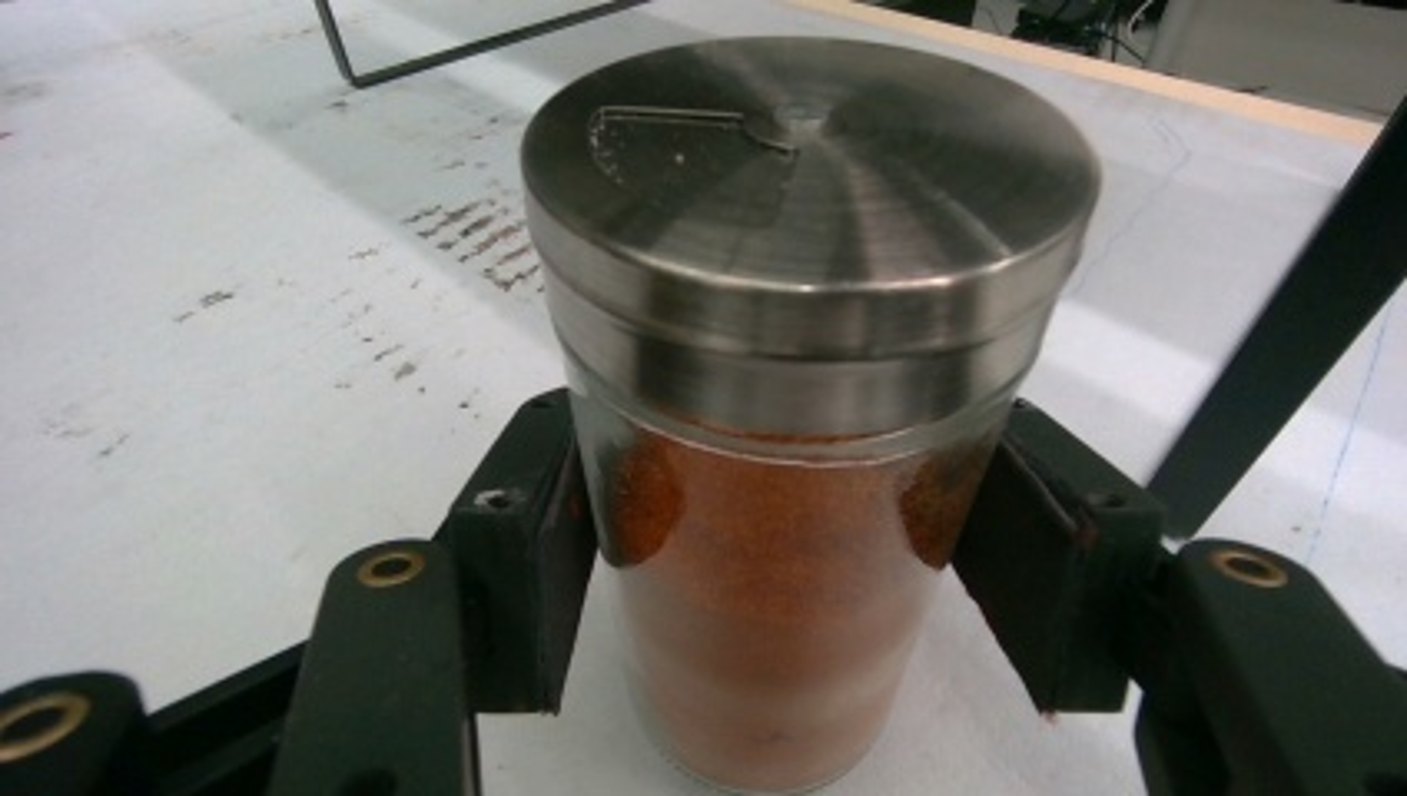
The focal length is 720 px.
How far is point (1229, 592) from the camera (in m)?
0.06
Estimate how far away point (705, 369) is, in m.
0.04
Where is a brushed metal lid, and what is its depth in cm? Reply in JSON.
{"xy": [814, 197], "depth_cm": 4.5}
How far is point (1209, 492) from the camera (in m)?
0.14
